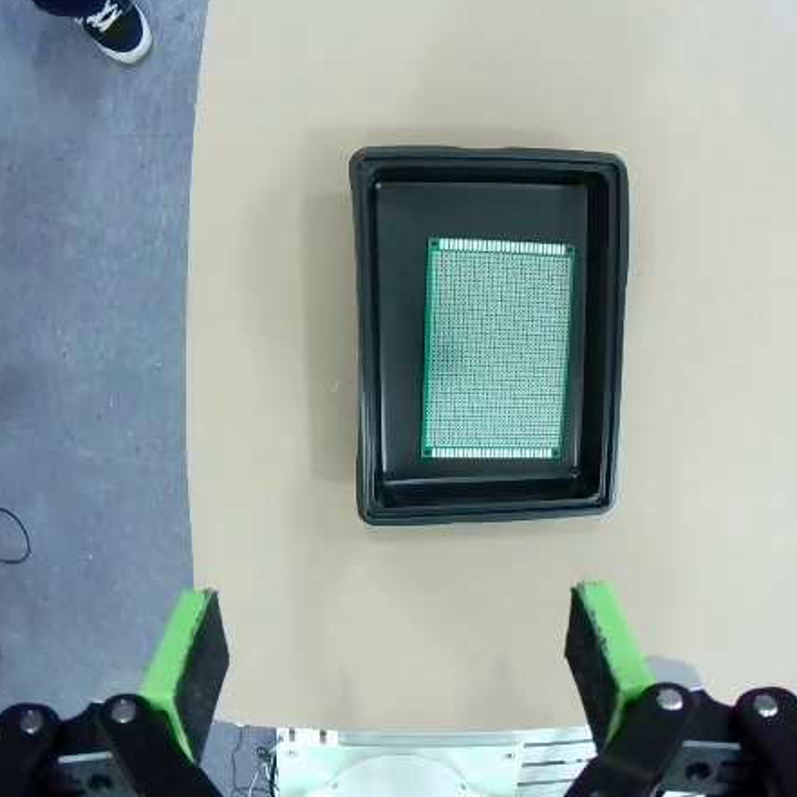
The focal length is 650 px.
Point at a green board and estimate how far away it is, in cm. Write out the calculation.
Pixel: (497, 320)
Opposite edges: (493, 458), (501, 241)
Size in pixels = sqrt((501 - 493)**2 + (458 - 241)**2) = 217 px
Physical size ~ 11.9 cm
Depth = focal length * physical size / size in pixels = 650 * 11.9 / 217 = 35.6 cm
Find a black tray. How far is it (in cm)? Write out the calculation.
Pixel: (414, 194)
Opposite edges: (488, 150), (488, 519)
Size in pixels = 519 - 150 = 369 px
Physical size ~ 18.9 cm
Depth = focal length * physical size / size in pixels = 650 * 18.9 / 369 = 33.3 cm
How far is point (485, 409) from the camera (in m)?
0.355
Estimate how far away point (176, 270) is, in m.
1.178
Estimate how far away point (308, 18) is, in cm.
30.6
